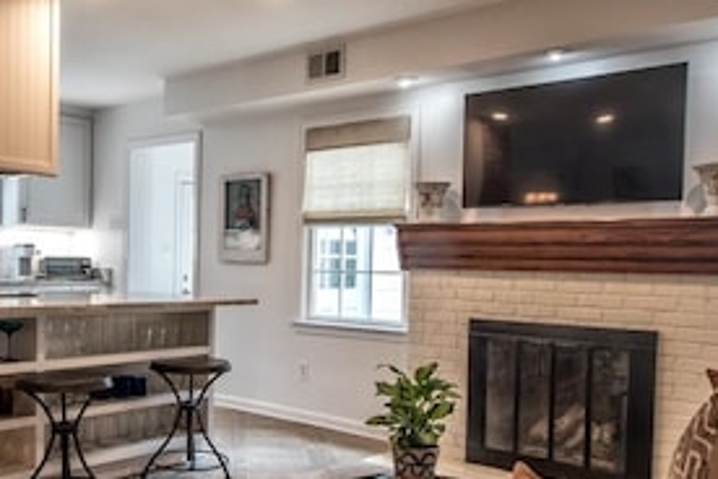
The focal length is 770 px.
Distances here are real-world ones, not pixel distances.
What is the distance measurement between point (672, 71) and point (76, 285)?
4.82 meters

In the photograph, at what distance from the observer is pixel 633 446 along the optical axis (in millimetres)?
4116

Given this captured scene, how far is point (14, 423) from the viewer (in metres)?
3.37

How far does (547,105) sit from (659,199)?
80cm

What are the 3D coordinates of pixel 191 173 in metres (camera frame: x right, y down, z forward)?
(-1.58, -0.61, 7.07)

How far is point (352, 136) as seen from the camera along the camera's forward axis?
5.31 meters

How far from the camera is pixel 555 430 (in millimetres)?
4362

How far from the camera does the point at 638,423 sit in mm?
4117

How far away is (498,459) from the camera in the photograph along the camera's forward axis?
4566mm

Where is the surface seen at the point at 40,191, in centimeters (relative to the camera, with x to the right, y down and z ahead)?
(-285, -43, 659)

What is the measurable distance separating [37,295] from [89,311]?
2.78 m

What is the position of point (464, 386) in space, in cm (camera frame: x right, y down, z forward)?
(60, 88, 471)

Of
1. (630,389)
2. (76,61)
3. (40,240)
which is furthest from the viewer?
(40,240)

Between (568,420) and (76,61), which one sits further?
(76,61)

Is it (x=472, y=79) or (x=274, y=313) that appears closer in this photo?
(x=472, y=79)

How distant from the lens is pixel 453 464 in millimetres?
4660

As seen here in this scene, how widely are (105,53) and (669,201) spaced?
3.65m

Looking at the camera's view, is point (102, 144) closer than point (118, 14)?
No

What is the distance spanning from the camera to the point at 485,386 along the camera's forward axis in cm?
461

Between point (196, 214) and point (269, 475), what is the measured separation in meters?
2.67

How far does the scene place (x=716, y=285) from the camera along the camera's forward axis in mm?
3975

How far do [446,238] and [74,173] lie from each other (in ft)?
12.7

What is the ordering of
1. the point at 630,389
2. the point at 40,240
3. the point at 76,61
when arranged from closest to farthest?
1. the point at 630,389
2. the point at 76,61
3. the point at 40,240
